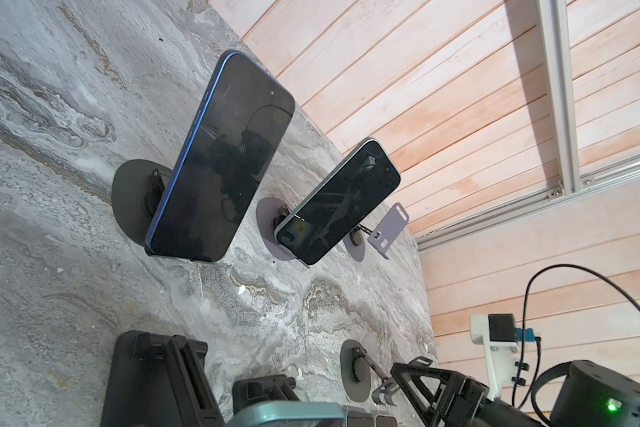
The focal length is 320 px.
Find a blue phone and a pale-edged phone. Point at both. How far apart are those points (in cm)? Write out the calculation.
Blue phone: pixel (220, 159), depth ≈ 22.7 cm
Pale-edged phone: pixel (339, 200), depth ≈ 33.5 cm
Difference in the image plane ≈ 9.7 cm
Depth difference = 33.5 − 22.7 = 10.8 cm
Total distance = √(difference in the image plane² + depth difference²) = √(9.7² + 10.8²) = 14.5 cm
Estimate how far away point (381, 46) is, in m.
0.50
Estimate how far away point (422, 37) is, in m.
0.49
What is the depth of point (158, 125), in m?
0.30
